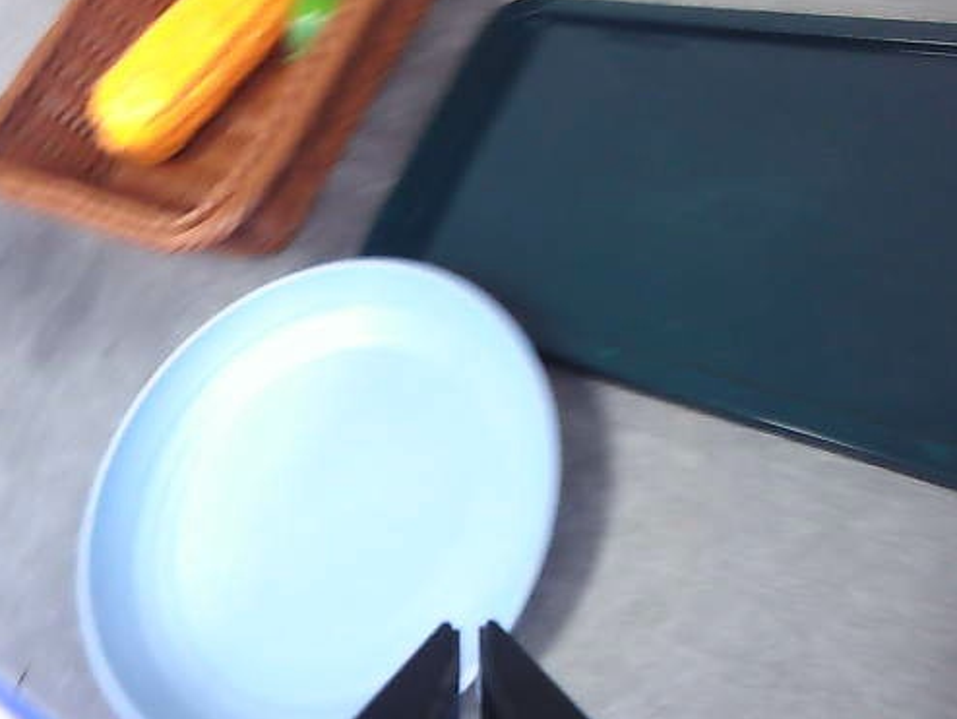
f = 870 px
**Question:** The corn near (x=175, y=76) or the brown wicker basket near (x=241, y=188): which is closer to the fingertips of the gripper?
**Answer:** the brown wicker basket

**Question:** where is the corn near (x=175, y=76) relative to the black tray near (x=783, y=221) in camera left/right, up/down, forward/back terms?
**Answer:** left by 25.1 centimetres; up by 9.6 centimetres; forward by 11.0 centimetres

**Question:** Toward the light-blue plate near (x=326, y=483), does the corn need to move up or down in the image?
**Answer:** down

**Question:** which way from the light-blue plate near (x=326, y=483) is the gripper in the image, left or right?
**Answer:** right

